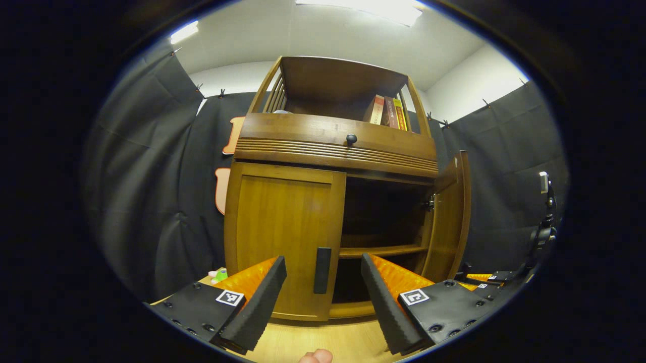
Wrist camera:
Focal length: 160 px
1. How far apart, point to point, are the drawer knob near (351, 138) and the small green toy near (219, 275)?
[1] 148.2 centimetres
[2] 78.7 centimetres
[2]
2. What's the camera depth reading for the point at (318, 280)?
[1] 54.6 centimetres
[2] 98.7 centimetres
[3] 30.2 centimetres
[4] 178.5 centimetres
[3]
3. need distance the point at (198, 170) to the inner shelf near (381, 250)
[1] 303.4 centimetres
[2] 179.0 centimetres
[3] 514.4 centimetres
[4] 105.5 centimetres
[4]
